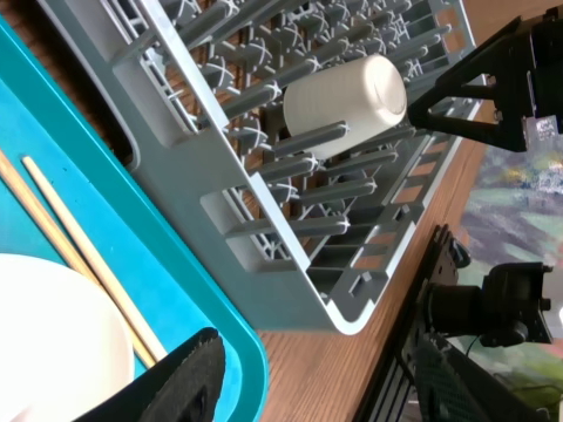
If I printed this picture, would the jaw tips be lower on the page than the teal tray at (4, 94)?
Yes.

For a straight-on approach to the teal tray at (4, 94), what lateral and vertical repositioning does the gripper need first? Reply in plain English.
Slide 17.4 centimetres to the left and 3.9 centimetres up.

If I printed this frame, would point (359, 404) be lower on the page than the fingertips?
Yes.

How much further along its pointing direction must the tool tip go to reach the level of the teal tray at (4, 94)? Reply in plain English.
14.3 centimetres or so.

